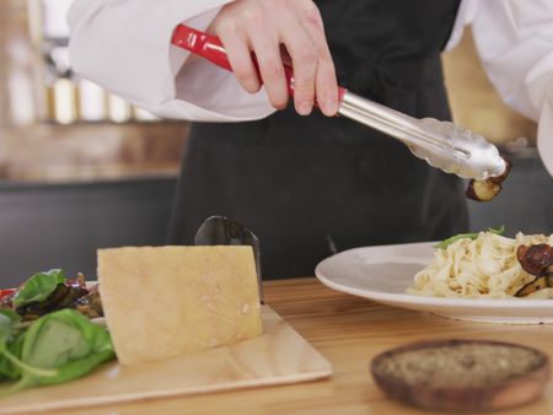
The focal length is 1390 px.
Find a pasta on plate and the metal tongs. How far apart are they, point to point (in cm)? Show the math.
Pasta on plate: pixel (509, 276), depth ≈ 95.8 cm
Metal tongs: pixel (386, 120), depth ≈ 99.6 cm
Gap across the image ≈ 13.9 cm
Depth gap = 99.6 - 95.8 = 3.8 cm
Straight-line distance = √(gap across the image² + depth gap²) = √(13.9² + 3.8²) = 14.4 cm
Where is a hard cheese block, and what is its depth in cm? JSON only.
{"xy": [177, 298], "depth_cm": 85.6}
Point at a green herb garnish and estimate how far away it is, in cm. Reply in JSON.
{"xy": [468, 236], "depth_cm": 101.2}
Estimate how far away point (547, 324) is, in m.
0.937
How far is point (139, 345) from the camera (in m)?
0.845
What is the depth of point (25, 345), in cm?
80.8
